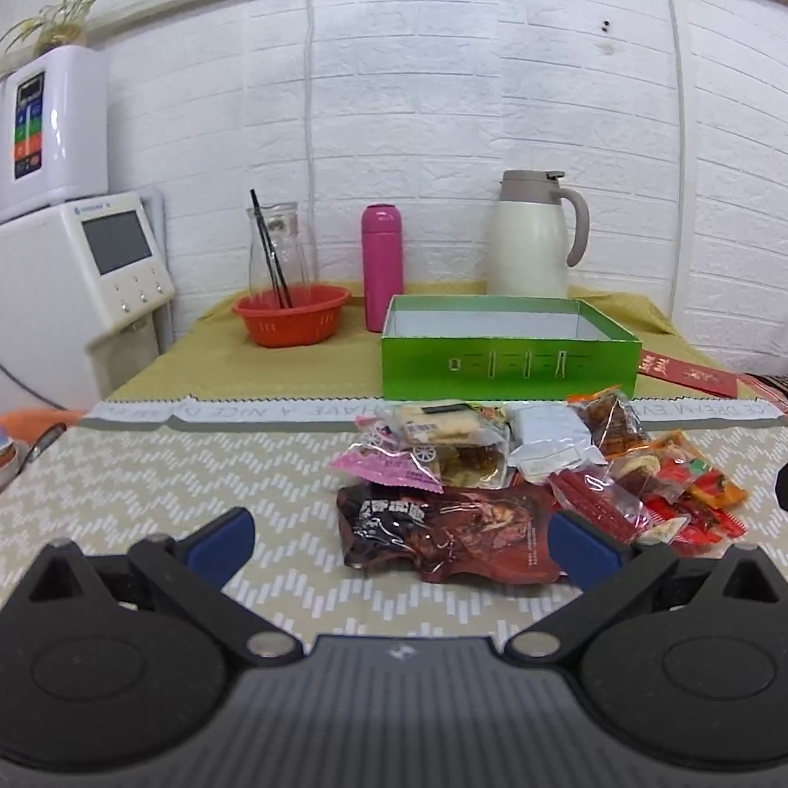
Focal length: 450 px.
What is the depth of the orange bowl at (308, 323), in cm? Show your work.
True size ≈ 13.9 cm
Edges: (245, 323), (340, 311)
Size in pixels = √((340 − 245)² + (323 − 311)²) = 96 px
Depth = focal length × true size ÷ size in pixels = 450 × 13.9 ÷ 96 = 65.2 cm
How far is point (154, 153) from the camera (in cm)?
64.0
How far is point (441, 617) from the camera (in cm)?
22.2
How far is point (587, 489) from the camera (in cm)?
28.2
